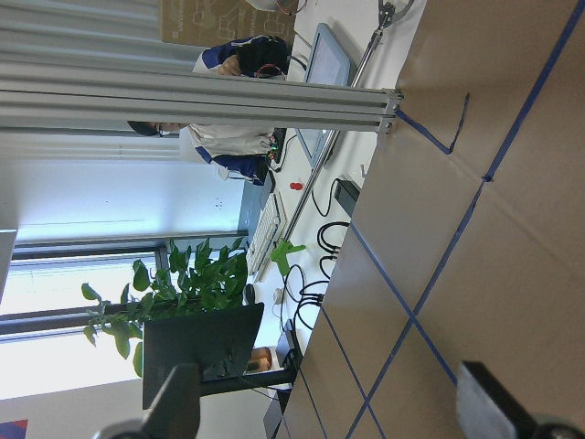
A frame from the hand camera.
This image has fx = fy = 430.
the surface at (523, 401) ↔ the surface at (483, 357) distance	66 mm
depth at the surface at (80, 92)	497 mm
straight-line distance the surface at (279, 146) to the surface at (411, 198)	794 mm
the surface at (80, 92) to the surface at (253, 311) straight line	794 mm
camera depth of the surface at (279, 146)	1381 mm
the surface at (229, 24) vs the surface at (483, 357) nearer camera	the surface at (483, 357)
